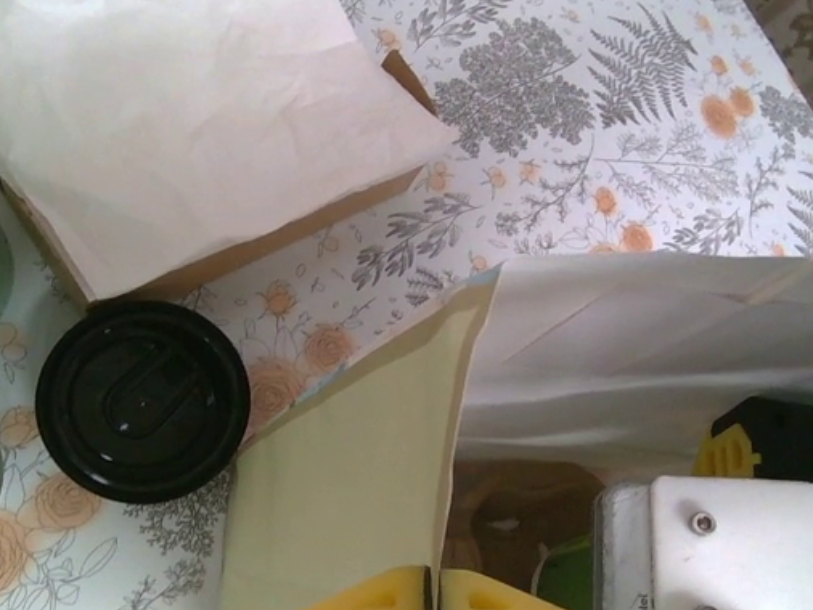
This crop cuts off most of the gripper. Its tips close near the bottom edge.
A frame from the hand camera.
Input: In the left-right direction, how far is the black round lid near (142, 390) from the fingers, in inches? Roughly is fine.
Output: Left 5 inches.
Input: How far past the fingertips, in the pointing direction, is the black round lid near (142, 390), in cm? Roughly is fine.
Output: 19 centimetres.
